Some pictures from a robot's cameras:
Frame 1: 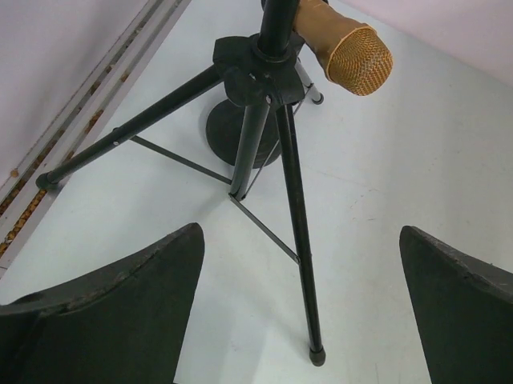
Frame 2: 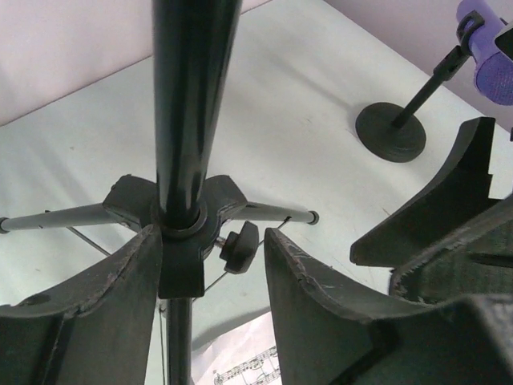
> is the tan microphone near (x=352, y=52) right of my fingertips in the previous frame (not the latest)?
Yes.
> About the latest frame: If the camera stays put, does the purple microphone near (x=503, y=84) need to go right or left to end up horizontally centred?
Left.
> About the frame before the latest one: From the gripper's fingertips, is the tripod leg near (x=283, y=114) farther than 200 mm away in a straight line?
No.
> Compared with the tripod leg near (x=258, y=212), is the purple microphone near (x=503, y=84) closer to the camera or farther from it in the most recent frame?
Closer.
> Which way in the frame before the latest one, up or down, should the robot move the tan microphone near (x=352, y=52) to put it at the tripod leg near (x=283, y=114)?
Down.
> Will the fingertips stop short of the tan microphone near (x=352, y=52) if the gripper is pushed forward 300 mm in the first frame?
No.
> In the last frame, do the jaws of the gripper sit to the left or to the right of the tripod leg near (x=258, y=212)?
Left.
